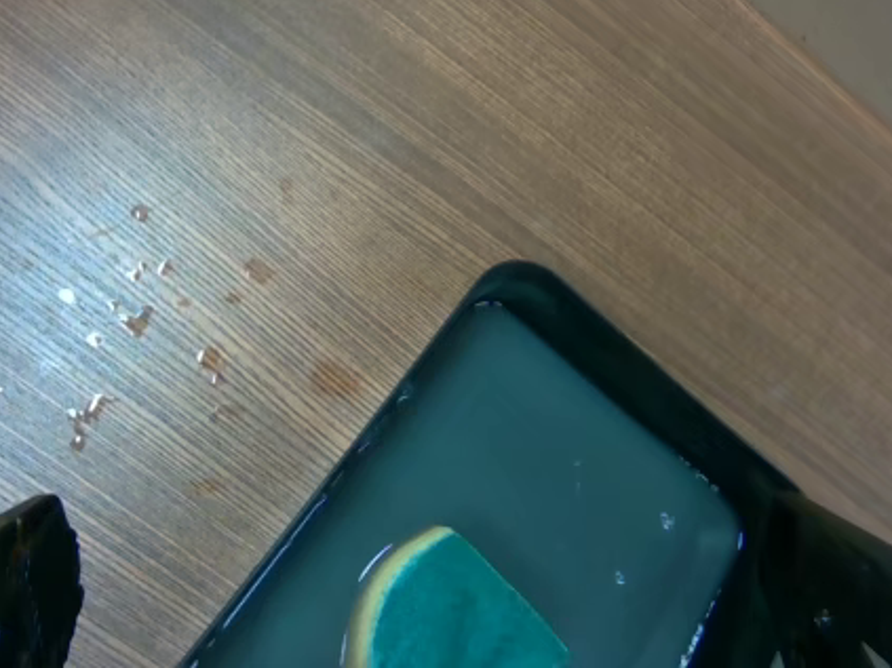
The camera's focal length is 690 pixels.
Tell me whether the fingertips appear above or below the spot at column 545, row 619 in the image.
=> above
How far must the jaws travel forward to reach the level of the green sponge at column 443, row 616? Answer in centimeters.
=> 9.7
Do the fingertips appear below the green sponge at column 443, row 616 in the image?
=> no
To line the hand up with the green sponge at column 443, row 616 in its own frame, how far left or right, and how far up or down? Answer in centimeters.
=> right: 0.9, then down: 14.0
